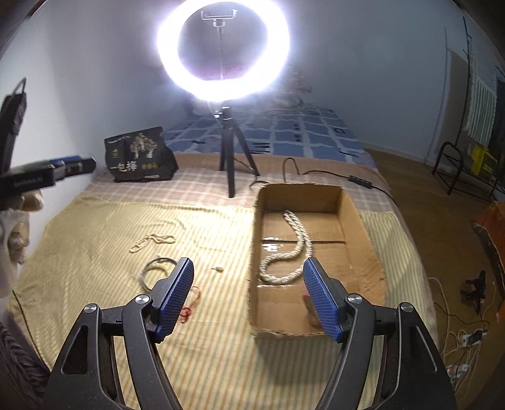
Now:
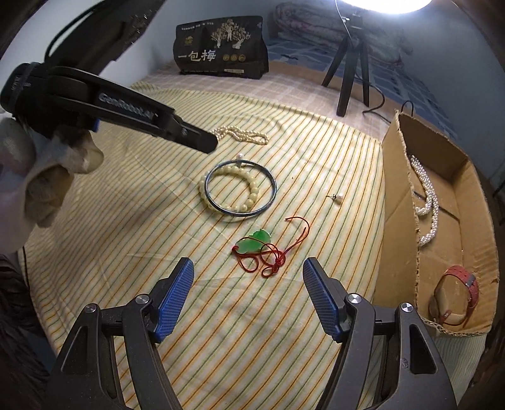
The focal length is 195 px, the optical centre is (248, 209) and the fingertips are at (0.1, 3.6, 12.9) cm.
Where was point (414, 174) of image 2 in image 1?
[287, 226]
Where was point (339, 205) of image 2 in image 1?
[221, 272]
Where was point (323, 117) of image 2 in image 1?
[212, 207]
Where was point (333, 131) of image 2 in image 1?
[219, 217]
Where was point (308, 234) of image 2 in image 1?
[201, 295]
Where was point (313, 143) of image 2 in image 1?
[204, 232]
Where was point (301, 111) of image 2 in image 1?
[197, 208]
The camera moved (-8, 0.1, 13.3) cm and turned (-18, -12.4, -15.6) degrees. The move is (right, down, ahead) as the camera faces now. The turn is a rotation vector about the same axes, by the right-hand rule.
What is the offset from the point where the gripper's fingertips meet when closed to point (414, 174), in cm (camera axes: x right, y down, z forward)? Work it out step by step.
In image 1: (287, 226)
Lens distortion: too large to triangulate
Depth ≈ 19.4 cm
Right of the camera ≈ 23.1 cm
Down from the camera ≈ -4.9 cm
Offset = (right, down, depth) − fingertips = (23.1, -4.9, 19.4) − (0.1, 3.6, 12.9) = (23.0, -8.5, 6.5) cm
Would closing now pinch that exact spot? no
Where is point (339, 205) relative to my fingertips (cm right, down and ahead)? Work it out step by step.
In image 1: (221, 272)
Lens distortion: too large to triangulate
Depth ≈ 18.0 cm
Right of the camera ≈ 9.1 cm
Down from the camera ≈ -0.5 cm
Offset = (right, down, depth) − fingertips = (9.1, -0.5, 18.0) − (0.1, 3.6, 12.9) = (9.0, -4.1, 5.1) cm
Would closing now pinch that exact spot? no
